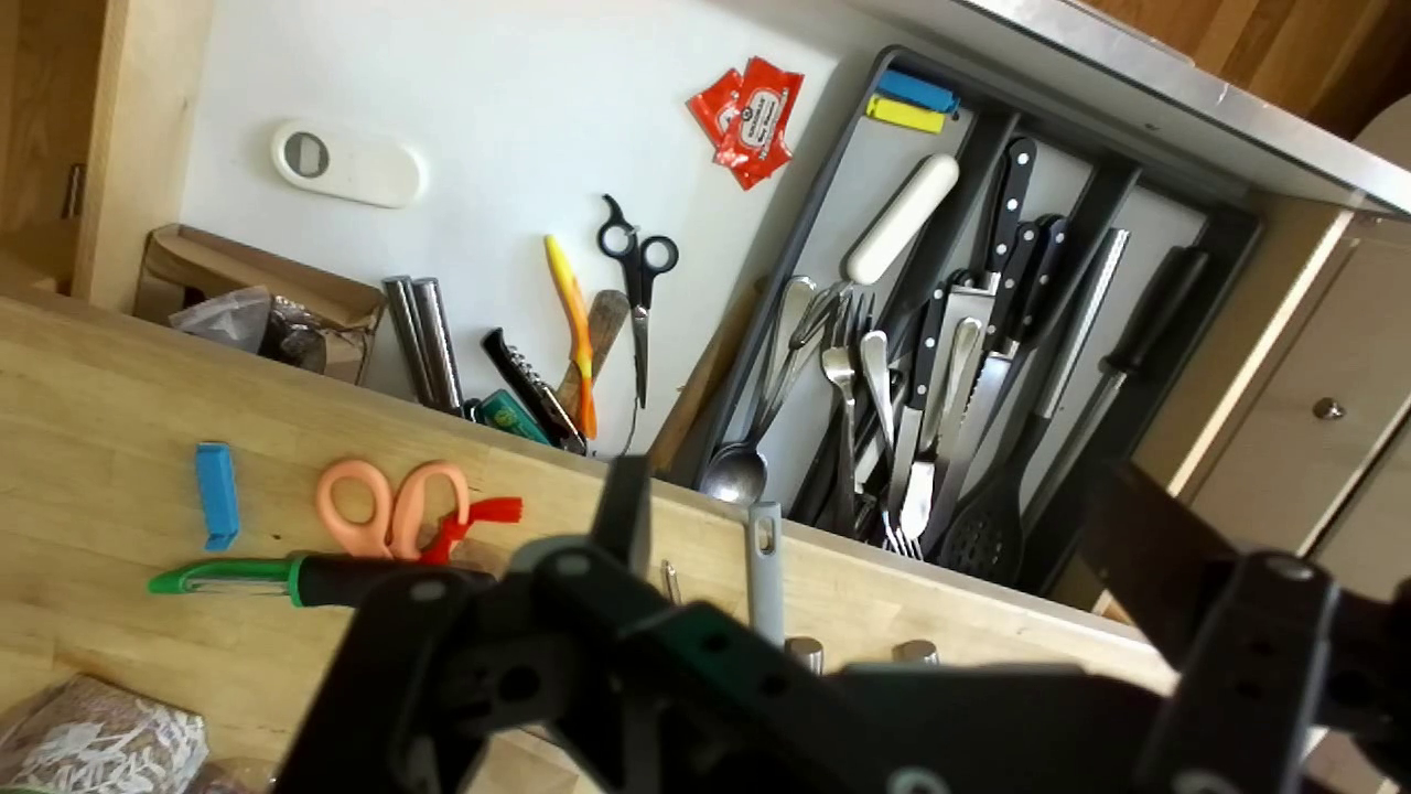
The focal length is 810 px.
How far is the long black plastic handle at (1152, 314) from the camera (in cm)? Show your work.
Physical size: about 10.9 cm
Edge pixels: (1117, 369), (1195, 249)
Size in the image = sqrt((1195 - 1117)^2 + (369 - 249)^2) = 143 px
Distance = focal length * physical size / size in the image = 810 * 10.9 / 143 = 61.7 cm
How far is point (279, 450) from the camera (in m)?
0.46
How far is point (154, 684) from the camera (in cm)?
51.0
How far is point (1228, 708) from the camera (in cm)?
8.1
